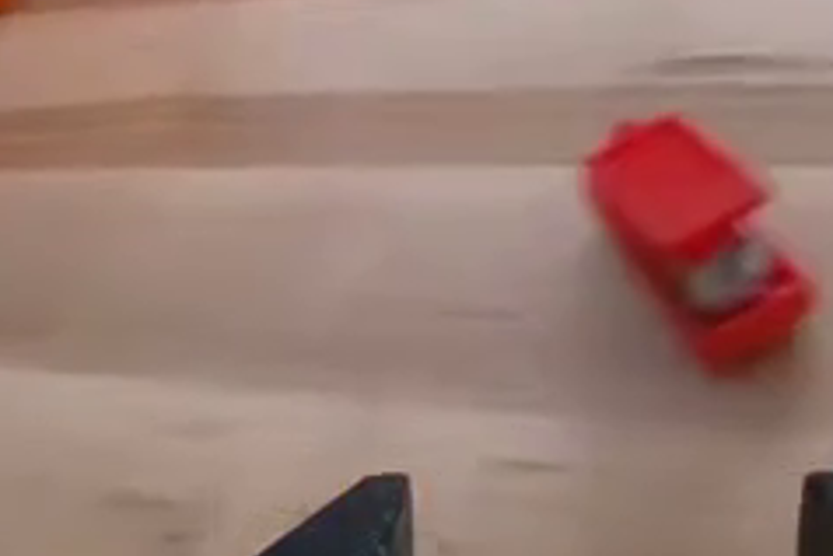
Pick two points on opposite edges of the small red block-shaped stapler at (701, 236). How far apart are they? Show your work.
Real span ≈ 3.6 cm
Edge pixels: (634, 123), (772, 354)
Span in the image = √((772 − 634)² + (354 − 123)²) = 269 px
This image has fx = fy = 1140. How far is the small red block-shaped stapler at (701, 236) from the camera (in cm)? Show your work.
Distance = focal length × real span ÷ span in the image = 1140 × 3.6 ÷ 269 = 15.3 cm
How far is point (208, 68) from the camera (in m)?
0.227
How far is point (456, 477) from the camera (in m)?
0.159
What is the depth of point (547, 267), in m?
0.174
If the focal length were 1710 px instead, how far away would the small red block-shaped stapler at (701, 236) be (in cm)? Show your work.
Distance = focal length × real span ÷ span in the image = 1710 × 3.6 ÷ 269 = 22.9 cm
